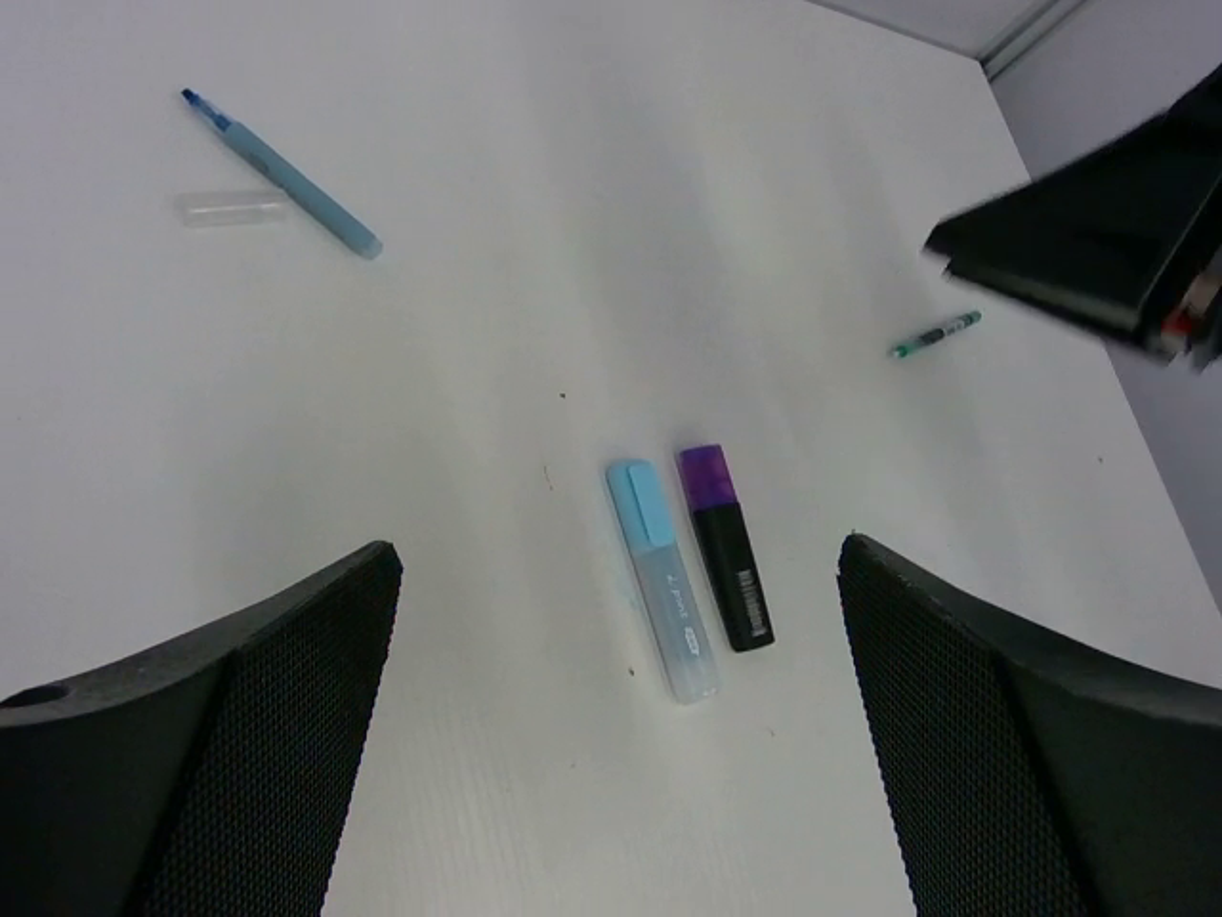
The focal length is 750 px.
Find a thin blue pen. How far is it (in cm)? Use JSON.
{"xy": [283, 172], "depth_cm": 33.5}
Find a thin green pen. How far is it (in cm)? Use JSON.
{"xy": [936, 339], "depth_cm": 53.8}
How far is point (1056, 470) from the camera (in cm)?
56.8
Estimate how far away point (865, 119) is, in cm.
60.7
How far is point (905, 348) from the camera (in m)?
0.517
